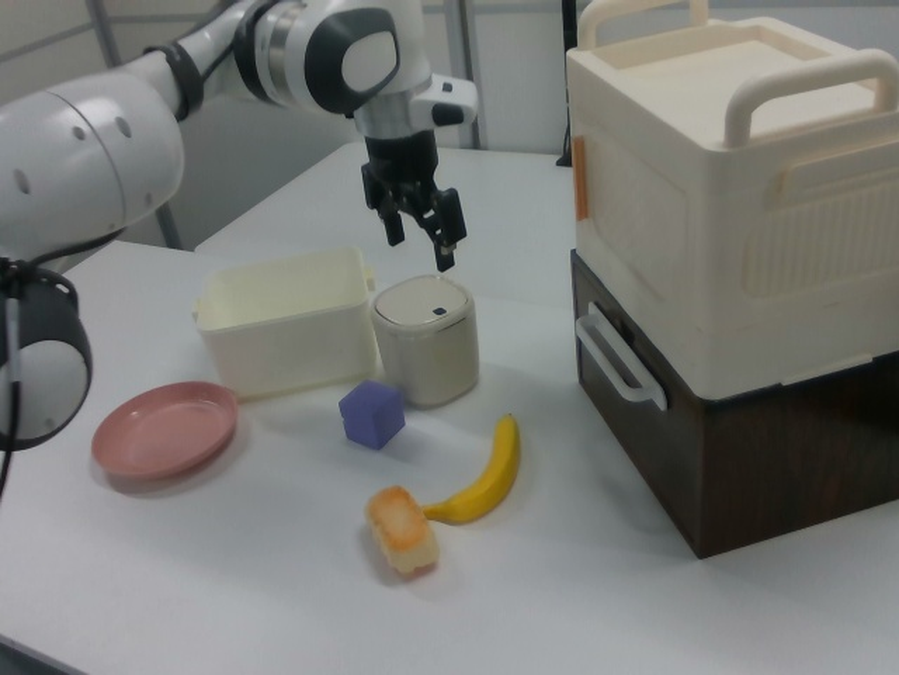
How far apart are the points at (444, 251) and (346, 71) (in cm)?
25.5
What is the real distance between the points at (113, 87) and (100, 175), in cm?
7.1
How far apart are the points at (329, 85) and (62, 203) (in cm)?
27.0
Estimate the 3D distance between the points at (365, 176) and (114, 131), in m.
0.417
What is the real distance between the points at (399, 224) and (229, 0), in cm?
31.9
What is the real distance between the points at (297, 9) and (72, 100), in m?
0.245
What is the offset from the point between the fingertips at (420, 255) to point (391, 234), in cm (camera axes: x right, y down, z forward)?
-3.6, -2.7, 1.4
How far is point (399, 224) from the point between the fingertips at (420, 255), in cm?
5.0
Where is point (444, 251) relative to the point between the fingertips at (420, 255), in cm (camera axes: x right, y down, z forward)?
2.8, 0.1, -5.8
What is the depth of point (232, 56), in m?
0.787
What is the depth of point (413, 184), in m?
0.918
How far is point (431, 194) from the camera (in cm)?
91.3
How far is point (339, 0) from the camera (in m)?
0.752
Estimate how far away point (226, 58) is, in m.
0.790
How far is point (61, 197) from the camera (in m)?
0.569
